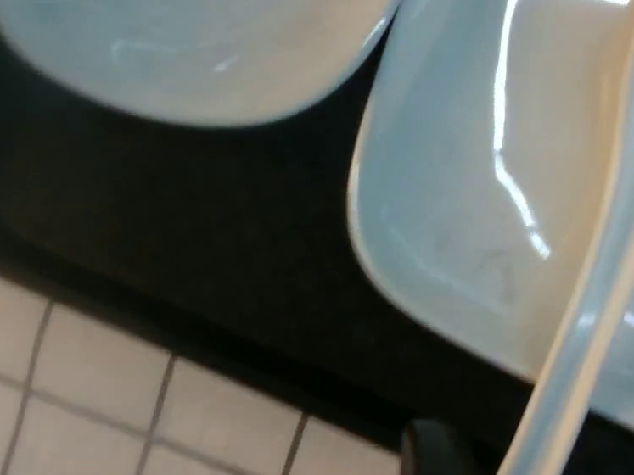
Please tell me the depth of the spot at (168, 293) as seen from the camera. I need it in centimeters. ~25.2 cm
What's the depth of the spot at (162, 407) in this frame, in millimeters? ~258 mm
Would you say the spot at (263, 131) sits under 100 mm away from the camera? No
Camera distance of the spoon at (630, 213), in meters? ~0.226 m
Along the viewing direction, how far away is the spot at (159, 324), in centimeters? ~25.4 cm
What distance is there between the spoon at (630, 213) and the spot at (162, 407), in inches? ~6.3 in
